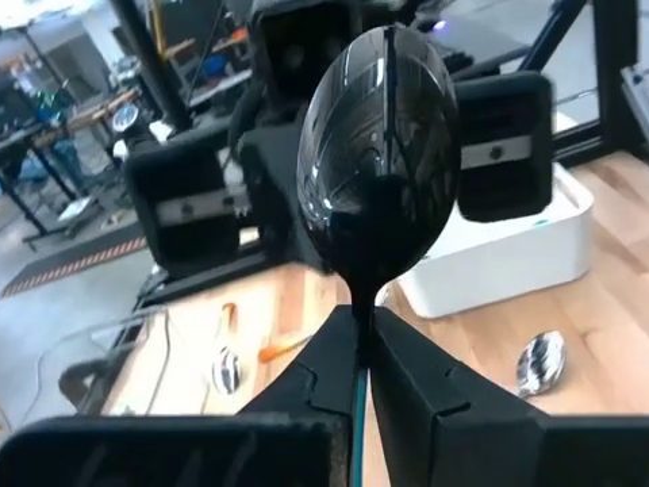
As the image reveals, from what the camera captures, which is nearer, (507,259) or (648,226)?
(507,259)

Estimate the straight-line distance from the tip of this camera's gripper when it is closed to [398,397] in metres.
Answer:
0.034

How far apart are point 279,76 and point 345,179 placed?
11.8cm

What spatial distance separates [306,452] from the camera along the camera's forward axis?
0.115 ft

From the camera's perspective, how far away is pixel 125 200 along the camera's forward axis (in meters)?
4.203

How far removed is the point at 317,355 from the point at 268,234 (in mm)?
117

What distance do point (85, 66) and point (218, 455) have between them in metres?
5.526

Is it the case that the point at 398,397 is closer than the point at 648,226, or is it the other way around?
the point at 398,397

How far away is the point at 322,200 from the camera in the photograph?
98 mm

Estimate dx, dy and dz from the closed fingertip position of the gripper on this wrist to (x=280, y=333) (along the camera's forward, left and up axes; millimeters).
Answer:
(423, 63, -89)

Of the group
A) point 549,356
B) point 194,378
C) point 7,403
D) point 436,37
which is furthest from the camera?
point 7,403

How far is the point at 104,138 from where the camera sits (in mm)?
4473

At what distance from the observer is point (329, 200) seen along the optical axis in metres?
0.097

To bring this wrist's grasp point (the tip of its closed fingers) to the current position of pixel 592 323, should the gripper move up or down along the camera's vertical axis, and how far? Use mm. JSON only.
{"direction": "down", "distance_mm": 50}

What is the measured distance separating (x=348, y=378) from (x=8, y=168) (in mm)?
4697

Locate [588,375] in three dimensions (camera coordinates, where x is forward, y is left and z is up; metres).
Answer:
(0.345, -0.210, -0.105)

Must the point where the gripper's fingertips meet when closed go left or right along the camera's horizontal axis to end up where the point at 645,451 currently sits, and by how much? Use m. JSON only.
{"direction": "right", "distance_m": 0.017}

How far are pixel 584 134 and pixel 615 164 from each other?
0.073 meters

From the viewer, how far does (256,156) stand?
17.9 centimetres

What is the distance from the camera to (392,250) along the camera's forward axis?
0.097 meters

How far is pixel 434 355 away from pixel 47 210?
5225 millimetres

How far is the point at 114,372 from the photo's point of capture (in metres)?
0.580

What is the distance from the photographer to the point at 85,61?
15.013 ft

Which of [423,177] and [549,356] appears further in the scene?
[549,356]

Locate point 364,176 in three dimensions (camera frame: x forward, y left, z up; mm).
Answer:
(93, -8, 14)

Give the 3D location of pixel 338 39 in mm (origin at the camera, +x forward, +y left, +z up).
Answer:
(190, -6, 88)

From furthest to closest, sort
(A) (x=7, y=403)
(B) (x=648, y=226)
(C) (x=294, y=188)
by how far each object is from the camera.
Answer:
(A) (x=7, y=403) > (B) (x=648, y=226) > (C) (x=294, y=188)
